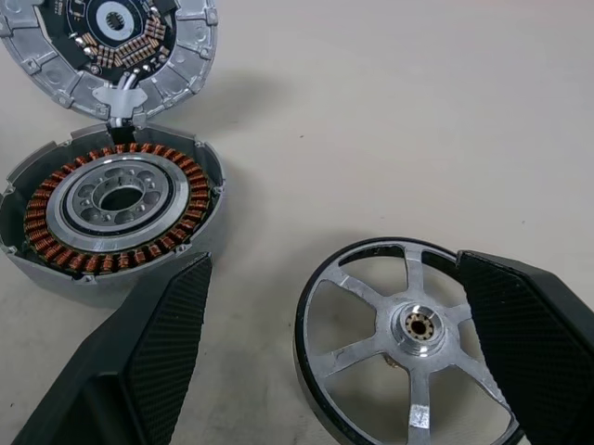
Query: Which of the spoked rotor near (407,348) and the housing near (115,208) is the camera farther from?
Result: the housing
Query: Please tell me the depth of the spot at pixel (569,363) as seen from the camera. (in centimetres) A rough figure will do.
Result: 6 centimetres
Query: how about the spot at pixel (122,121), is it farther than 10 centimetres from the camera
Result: yes
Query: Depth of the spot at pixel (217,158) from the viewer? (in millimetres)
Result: 165 millimetres
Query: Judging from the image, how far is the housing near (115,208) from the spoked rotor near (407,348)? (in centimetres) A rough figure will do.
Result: 13 centimetres
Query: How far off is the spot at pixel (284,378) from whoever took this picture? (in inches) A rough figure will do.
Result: 5 inches
